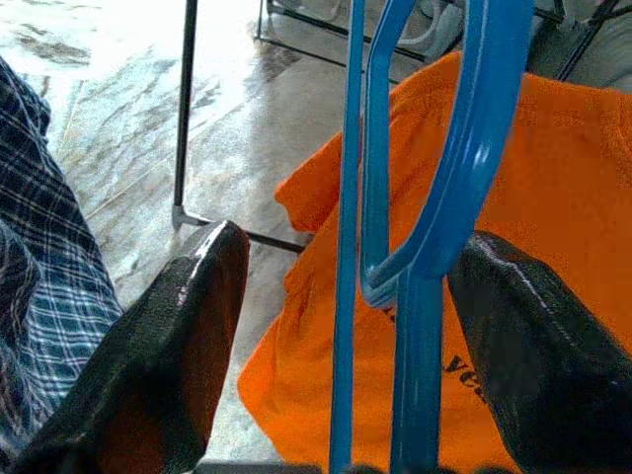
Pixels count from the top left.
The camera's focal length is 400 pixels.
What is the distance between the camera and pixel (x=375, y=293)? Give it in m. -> 0.088 m.
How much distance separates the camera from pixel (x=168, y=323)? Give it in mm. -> 61 mm.
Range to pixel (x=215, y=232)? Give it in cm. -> 9.2 cm.
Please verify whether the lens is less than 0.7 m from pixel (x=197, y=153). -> No.
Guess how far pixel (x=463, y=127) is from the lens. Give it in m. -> 0.063 m.
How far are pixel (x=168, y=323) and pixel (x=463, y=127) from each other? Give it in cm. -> 5.5 cm.
